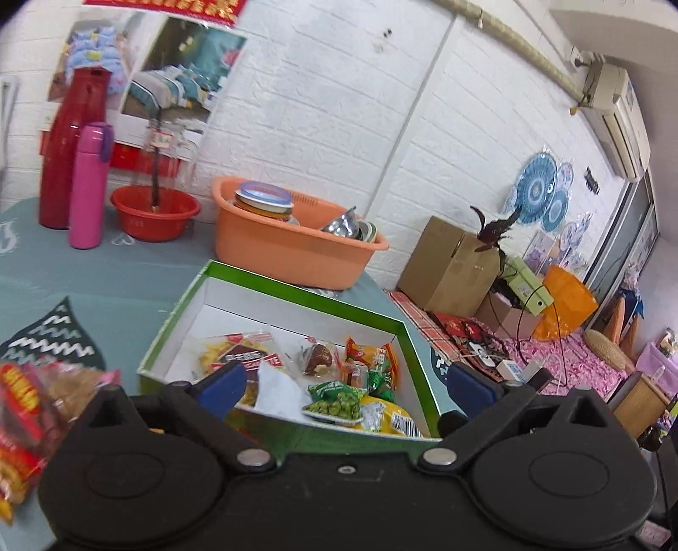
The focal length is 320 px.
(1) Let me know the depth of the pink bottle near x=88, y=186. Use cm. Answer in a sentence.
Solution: Seen from the camera, the pink bottle near x=88, y=186 lies at a depth of 33 cm.
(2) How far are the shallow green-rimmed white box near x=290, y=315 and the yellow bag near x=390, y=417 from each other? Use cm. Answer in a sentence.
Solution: The distance from the shallow green-rimmed white box near x=290, y=315 to the yellow bag near x=390, y=417 is 20 cm.
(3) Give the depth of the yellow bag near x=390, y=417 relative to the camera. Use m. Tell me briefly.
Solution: The depth of the yellow bag near x=390, y=417 is 0.29 m.
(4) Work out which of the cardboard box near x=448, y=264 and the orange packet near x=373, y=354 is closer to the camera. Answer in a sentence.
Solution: Weighing the cardboard box near x=448, y=264 against the orange packet near x=373, y=354 for camera distance, the nearer is the orange packet.
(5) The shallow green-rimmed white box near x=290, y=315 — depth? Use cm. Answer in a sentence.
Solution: The shallow green-rimmed white box near x=290, y=315 is at a depth of 42 cm.
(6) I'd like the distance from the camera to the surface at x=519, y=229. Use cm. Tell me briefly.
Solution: The depth of the surface at x=519, y=229 is 112 cm.
